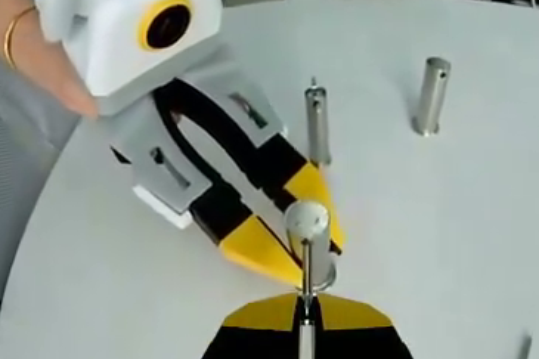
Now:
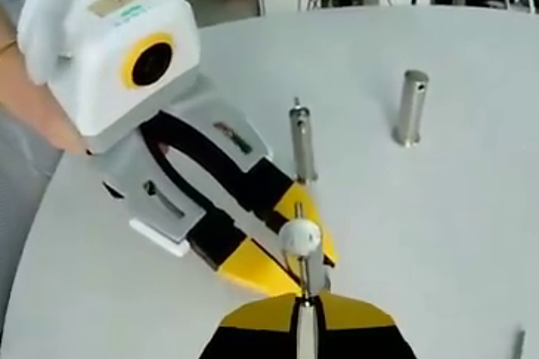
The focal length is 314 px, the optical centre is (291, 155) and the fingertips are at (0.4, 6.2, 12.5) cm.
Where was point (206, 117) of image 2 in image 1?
[221, 88]
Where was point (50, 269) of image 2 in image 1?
[55, 243]
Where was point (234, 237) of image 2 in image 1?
[239, 212]
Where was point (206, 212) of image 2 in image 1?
[212, 183]
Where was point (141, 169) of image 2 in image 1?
[150, 135]
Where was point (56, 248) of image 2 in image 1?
[63, 223]
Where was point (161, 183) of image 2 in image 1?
[169, 151]
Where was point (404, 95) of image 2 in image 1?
[425, 83]
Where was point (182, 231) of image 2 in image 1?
[185, 201]
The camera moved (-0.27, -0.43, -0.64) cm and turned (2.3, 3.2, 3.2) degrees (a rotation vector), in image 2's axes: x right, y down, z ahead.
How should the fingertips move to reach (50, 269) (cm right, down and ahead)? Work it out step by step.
Same point in image 1: (55, 243)
Lens distortion: too large to triangulate
Depth by eye ≈ 19.2 cm
Right of the camera ≈ -20.1 cm
Down from the camera ≈ 9.5 cm
From the fingertips = (right, down, depth) - fingertips = (-20.1, 9.5, 19.2) - (0.4, 6.2, 12.5) = (-20.5, 3.3, 6.7) cm
Is that point where the fingertips would close? no
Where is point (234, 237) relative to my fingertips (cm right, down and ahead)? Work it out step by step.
Same point in image 1: (239, 212)
Lens distortion: too large to triangulate
Depth by eye ≈ 14.4 cm
Right of the camera ≈ -2.7 cm
Down from the camera ≈ 3.9 cm
From the fingertips = (right, down, depth) - fingertips = (-2.7, 3.9, 14.4) - (0.4, 6.2, 12.5) = (-3.1, -2.3, 1.9) cm
Is that point where the fingertips would close? no
